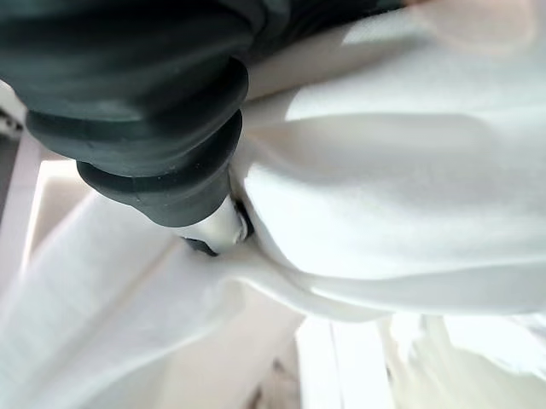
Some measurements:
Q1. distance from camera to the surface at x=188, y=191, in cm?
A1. Approximately 5.9cm

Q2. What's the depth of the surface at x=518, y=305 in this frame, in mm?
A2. Approximately 88mm

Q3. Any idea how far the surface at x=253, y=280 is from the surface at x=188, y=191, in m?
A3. Approximately 0.046m

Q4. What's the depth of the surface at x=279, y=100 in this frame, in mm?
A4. Approximately 69mm

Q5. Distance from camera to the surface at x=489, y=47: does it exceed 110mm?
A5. No

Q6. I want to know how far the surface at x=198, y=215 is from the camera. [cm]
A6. Approximately 7.1cm

